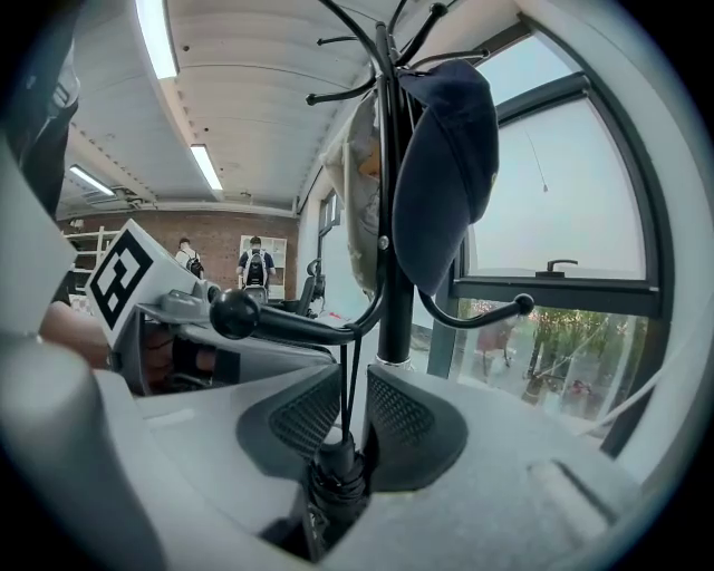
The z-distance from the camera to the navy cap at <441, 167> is 87 mm.
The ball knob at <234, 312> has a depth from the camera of 71 mm.
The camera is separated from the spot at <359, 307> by 724 mm.
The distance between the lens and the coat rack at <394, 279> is 135 mm.
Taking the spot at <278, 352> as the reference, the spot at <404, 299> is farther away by 49 mm.
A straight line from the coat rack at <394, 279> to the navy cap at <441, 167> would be 87 mm long.
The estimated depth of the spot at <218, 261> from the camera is 3086 mm.
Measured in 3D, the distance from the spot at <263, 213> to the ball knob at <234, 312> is 4208 mm.
